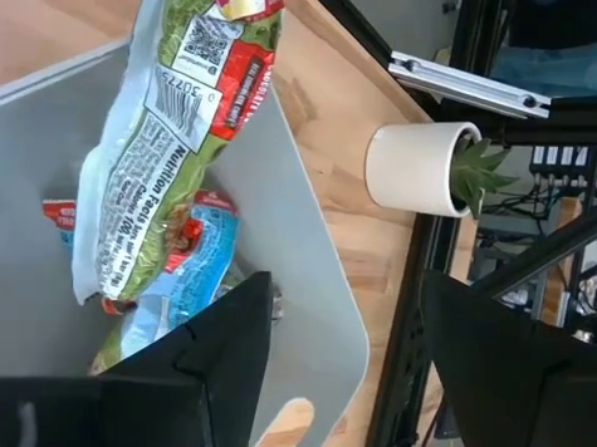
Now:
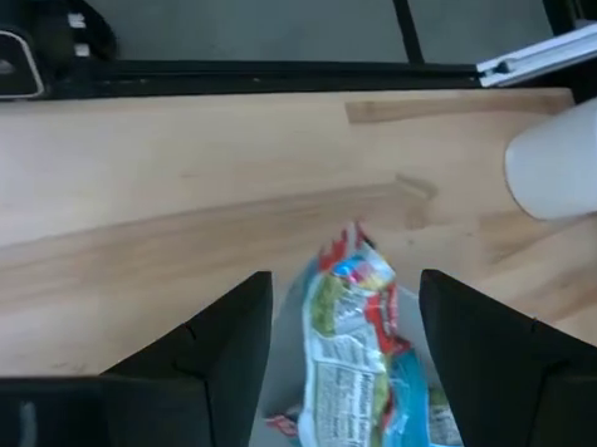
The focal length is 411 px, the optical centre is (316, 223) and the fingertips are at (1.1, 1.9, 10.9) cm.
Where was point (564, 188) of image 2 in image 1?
[407, 180]
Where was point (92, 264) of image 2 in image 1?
out of view
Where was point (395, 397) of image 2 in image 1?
[201, 241]
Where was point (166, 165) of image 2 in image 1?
out of view
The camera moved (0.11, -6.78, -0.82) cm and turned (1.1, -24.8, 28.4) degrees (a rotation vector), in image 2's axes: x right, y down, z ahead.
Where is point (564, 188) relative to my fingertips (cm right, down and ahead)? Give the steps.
Same point in image 1: (407, 180)
Lens distortion: small
Without the rotation = (407, 180) rotated by (-1.1, 24.8, -28.4) degrees = (579, 85)
Parallax in y = 85 − 188 = -103 px
Pixels from centre = 85 − 223 = -138 px
Depth = (focal length × move down − pixels from centre × move ahead) / parallax = (411 × (-6.78) − (-138) × (-0.82)) / (-103) = (-2786.58 − 113.16) / (-103) = -2899.74 / (-103) = 28.2 cm
Right of the camera ≈ 17.2 cm
Down from the camera ≈ -2.4 cm
From the fingertips = (right, down, depth) − fingertips = (17.2, -2.4, 28.2) − (1.1, 1.9, 10.9) = (16.1, -4.3, 17.3) cm
Would the fingertips close on that exact spot? no
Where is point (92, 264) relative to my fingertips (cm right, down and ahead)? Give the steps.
Same point in image 1: out of view, so can't triangulate
Estimated depth ≈ 18.9 cm
Right of the camera = (x − centre x) × depth / focal length = (92 − 316) × 18.9 / 411 = -10.3 cm
Down from the camera = (y − centre y) × depth / focal length = (264 − 223) × 18.9 / 411 = 1.9 cm
From the fingertips = (right, down, depth) − fingertips = (-10.3, 1.9, 18.9) − (1.1, 1.9, 10.9) = (-11.4, 0.0, 8.0) cm
Would the fingertips close on that exact spot? no
